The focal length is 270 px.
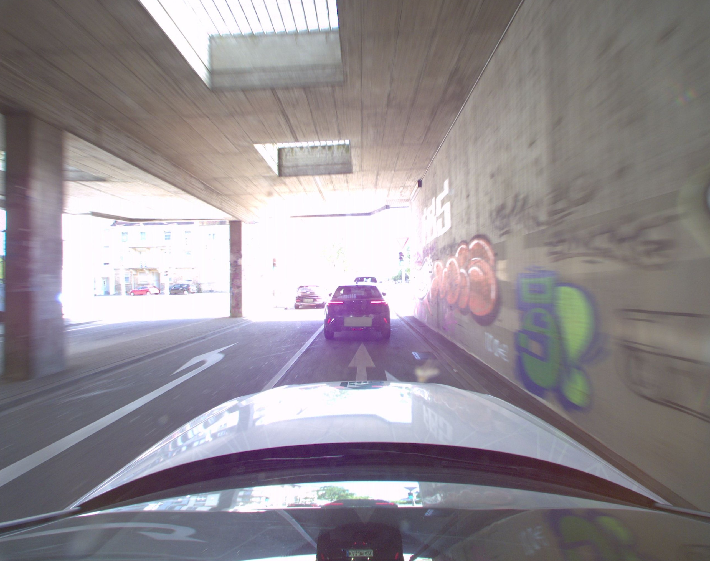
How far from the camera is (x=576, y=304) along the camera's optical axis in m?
2.56

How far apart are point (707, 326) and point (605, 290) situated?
0.70 metres

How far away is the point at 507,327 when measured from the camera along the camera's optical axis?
3.82m

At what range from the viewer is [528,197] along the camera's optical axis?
3.25 metres

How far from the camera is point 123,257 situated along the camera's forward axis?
13894 mm

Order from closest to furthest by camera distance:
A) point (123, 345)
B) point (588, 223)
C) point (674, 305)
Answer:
1. point (674, 305)
2. point (588, 223)
3. point (123, 345)

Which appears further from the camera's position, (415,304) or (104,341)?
(415,304)

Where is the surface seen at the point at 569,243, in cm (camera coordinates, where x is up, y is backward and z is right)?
(36, -261, 212)

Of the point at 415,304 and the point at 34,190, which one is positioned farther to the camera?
the point at 415,304

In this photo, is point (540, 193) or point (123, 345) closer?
point (540, 193)

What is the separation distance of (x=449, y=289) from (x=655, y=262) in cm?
452

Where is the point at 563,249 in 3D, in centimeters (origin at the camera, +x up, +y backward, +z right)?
(31, -272, 214)

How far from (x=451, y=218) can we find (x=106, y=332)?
11.1m

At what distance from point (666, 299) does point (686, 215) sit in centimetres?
55

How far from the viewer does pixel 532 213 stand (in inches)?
126

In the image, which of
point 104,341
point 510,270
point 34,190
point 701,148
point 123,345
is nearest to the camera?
point 701,148

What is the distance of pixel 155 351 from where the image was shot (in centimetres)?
582

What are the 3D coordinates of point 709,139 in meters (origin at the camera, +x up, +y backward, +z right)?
(0.82, -1.55, 2.09)

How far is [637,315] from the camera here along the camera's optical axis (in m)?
1.99

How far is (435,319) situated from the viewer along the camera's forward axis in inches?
300

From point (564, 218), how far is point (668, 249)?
988 mm

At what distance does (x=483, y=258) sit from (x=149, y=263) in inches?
2117

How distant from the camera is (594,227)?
234 centimetres
